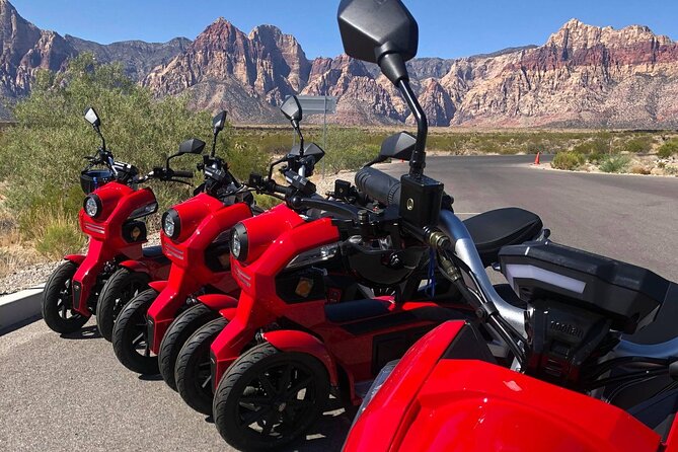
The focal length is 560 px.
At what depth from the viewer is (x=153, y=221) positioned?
8.98 metres

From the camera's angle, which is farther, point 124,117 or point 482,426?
point 124,117

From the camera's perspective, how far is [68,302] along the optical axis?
461 centimetres

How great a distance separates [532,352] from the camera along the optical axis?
1.23 meters

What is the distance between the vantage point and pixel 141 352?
411cm

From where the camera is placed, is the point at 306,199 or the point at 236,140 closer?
the point at 306,199

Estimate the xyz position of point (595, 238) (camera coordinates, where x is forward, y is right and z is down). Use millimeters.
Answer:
(8812, 4035, 199)

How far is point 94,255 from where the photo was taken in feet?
14.4

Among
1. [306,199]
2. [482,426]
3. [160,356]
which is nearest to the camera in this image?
[482,426]

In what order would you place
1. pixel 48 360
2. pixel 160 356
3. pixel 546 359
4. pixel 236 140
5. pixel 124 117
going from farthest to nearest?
pixel 236 140 → pixel 124 117 → pixel 48 360 → pixel 160 356 → pixel 546 359

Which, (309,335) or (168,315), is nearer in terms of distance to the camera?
(309,335)

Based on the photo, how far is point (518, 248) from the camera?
4.00 ft

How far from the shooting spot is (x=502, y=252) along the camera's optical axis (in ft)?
4.10

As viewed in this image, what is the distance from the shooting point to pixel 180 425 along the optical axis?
10.8ft

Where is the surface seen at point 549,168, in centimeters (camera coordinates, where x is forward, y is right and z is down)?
(2916, 1098, -298)

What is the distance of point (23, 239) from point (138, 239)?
4.61m

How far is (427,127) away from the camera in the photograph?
5.21 ft

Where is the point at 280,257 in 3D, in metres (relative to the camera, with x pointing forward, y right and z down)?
(2.83, -0.30, 0.16)

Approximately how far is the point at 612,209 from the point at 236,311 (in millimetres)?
11231

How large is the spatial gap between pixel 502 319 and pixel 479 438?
0.49m

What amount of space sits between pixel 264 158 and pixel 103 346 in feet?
43.7

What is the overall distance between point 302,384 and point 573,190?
50.9 ft

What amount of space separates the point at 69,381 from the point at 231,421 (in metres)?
1.67
